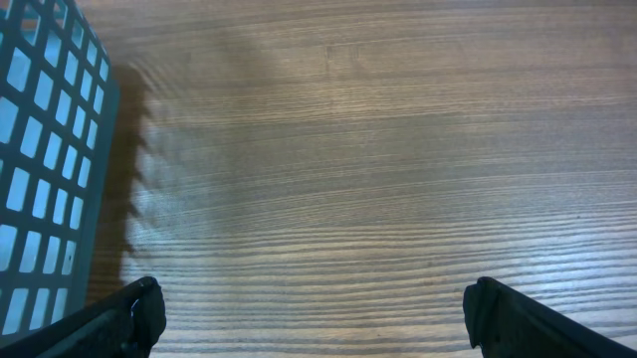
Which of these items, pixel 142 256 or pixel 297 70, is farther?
pixel 297 70

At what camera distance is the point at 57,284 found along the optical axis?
0.239 m

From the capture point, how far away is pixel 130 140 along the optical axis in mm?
346

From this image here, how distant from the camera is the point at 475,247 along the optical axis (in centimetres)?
32.3

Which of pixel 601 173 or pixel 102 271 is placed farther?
pixel 601 173

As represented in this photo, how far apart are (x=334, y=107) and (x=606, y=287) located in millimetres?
329

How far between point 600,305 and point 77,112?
19.97 inches

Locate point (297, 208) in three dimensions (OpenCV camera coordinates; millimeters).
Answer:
(-22, 28, 329)

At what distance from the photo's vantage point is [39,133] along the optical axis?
21.9 centimetres

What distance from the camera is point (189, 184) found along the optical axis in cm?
33.3

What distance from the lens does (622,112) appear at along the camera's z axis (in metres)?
0.379

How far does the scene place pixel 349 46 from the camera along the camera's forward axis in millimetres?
395

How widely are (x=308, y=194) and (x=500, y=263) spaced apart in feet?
0.668

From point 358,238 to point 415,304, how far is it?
0.267 ft

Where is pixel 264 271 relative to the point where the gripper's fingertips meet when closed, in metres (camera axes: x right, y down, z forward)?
(-0.051, 0.054, 0.214)

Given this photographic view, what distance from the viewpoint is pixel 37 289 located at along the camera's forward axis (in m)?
0.218

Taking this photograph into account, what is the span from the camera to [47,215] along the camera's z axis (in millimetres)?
226

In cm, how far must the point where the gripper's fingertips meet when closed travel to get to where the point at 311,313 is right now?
22.3

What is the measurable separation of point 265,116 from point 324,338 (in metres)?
0.235

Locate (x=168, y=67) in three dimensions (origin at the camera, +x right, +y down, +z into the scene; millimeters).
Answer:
(-176, -133, 377)

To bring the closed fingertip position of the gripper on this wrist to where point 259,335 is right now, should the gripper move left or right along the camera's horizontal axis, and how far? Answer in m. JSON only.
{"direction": "left", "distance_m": 0.053}

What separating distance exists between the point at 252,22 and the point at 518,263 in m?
0.405

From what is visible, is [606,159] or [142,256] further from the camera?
[606,159]

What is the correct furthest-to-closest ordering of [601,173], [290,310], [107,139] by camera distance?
[601,173], [107,139], [290,310]

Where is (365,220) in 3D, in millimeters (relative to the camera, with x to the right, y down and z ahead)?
(47, 40, 328)

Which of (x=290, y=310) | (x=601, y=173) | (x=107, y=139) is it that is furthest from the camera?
(x=601, y=173)

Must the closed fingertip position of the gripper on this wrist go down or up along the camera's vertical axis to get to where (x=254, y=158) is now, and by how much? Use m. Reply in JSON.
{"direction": "up", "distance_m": 0.057}
